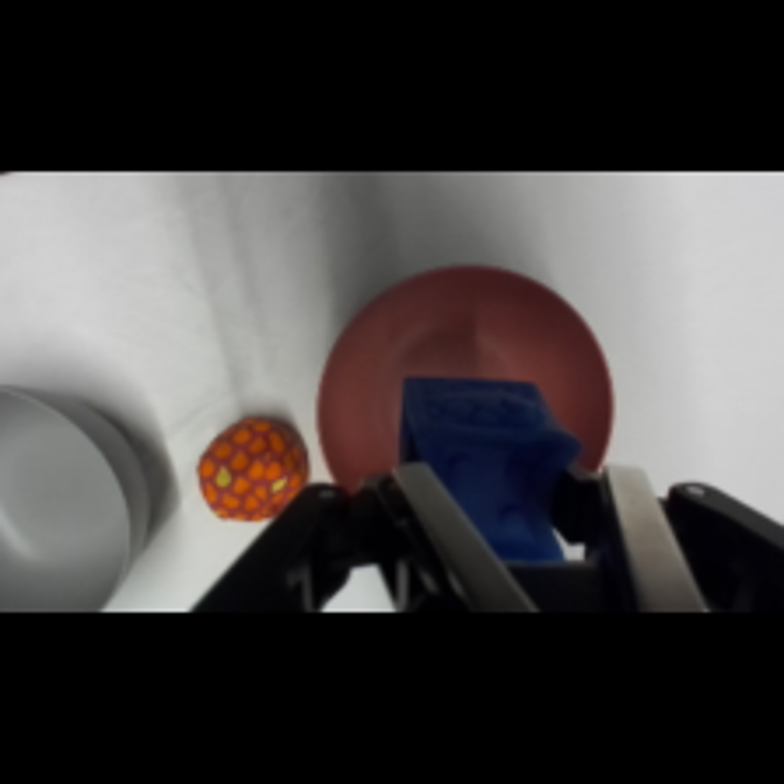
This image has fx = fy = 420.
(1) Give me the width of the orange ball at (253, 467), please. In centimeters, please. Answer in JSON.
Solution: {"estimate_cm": 6.5}
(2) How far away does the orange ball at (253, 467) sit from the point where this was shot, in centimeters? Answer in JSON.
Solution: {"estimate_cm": 25.9}
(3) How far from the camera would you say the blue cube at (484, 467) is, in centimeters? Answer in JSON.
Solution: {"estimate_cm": 13.3}
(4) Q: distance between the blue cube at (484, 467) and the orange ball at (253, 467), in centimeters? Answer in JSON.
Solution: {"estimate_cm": 17.1}
